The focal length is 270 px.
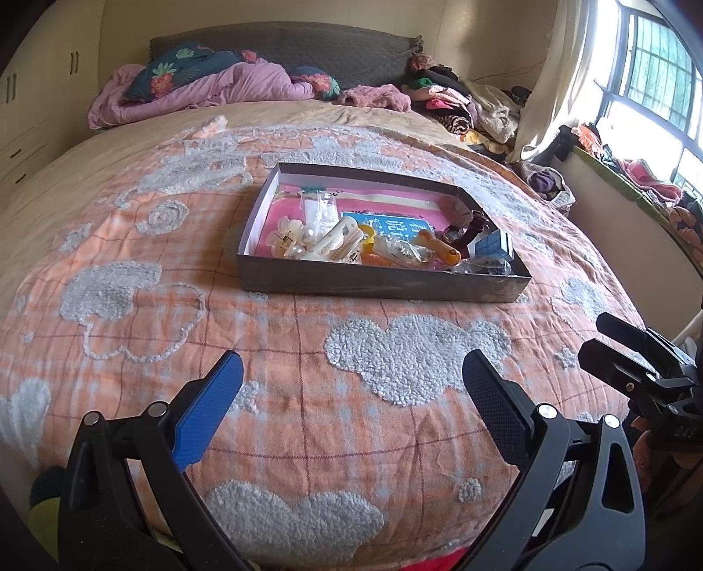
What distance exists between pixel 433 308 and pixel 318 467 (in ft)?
0.582

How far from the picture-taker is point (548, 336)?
0.800 feet

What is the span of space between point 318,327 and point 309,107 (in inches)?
47.63

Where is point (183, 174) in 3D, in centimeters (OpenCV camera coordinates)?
(-30.2, -19.1, 39.6)

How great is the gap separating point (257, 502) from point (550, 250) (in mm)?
539

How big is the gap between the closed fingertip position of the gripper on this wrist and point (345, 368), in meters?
0.074

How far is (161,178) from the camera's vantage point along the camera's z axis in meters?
0.381

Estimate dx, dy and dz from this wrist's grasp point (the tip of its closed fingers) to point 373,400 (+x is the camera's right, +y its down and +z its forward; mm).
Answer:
(17, 52, 51)

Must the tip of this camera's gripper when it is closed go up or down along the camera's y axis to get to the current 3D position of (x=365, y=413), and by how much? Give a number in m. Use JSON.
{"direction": "down", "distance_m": 0.059}

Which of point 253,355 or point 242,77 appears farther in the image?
point 242,77

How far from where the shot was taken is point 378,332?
0.735 ft

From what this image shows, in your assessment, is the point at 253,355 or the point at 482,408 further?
the point at 253,355

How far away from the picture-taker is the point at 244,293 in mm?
225

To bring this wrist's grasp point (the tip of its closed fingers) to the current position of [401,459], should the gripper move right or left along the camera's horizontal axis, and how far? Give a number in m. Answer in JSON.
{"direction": "right", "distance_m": 0.035}

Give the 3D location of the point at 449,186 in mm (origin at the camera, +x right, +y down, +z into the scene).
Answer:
(163, -156, 409)

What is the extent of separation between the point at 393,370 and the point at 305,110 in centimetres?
114.9

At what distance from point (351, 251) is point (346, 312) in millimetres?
55

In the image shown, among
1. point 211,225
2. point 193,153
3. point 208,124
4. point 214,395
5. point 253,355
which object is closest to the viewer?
point 214,395

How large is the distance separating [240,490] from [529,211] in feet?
2.194

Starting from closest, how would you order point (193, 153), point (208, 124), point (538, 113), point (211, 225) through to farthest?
1. point (211, 225)
2. point (193, 153)
3. point (208, 124)
4. point (538, 113)

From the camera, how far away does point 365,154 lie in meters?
0.579

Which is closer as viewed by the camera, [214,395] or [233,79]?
[214,395]

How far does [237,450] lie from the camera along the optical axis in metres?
0.139

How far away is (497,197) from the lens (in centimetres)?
53.2

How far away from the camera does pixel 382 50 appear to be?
58.01 inches

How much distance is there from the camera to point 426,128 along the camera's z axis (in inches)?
40.45

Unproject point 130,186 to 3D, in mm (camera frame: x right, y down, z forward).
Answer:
(-407, -172, 354)
